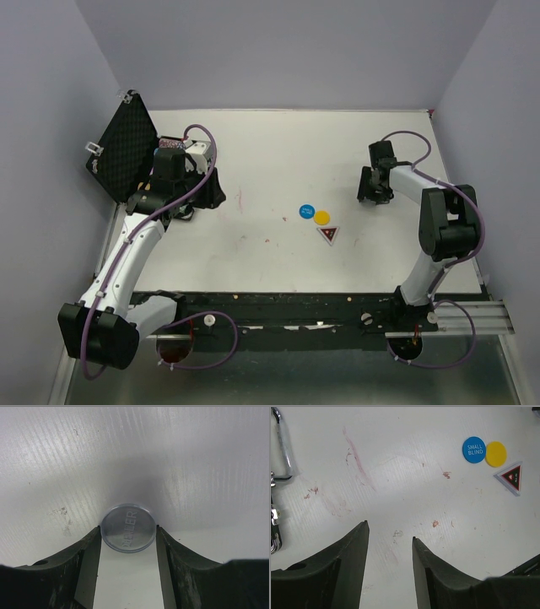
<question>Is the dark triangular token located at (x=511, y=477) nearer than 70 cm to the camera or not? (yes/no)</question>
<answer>Yes.</answer>
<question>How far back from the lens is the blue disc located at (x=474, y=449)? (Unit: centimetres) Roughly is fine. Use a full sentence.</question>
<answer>From where the picture was taken, the blue disc located at (x=474, y=449) is about 39 cm away.</answer>
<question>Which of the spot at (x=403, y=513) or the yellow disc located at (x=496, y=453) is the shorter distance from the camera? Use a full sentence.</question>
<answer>Comparing the spot at (x=403, y=513) and the yellow disc located at (x=496, y=453), the smaller distance from the camera belongs to the spot at (x=403, y=513).</answer>
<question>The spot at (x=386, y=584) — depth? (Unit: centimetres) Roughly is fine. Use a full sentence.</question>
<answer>The camera sees the spot at (x=386, y=584) at a depth of 33 cm.</answer>
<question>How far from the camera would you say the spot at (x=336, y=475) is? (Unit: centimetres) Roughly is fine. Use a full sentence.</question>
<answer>Looking through the camera, the spot at (x=336, y=475) is about 31 cm away.</answer>
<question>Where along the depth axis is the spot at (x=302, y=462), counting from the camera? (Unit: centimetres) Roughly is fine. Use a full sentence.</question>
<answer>The z-distance from the camera to the spot at (x=302, y=462) is 30 cm.</answer>
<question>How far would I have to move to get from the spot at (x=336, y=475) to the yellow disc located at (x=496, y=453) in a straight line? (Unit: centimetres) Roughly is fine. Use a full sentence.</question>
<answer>The vector from the spot at (x=336, y=475) to the yellow disc located at (x=496, y=453) has a length of 31 cm.</answer>
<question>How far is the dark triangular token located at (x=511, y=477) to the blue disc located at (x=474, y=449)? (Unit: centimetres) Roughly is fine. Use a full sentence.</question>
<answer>Going straight from the dark triangular token located at (x=511, y=477) to the blue disc located at (x=474, y=449) covers 10 cm.</answer>
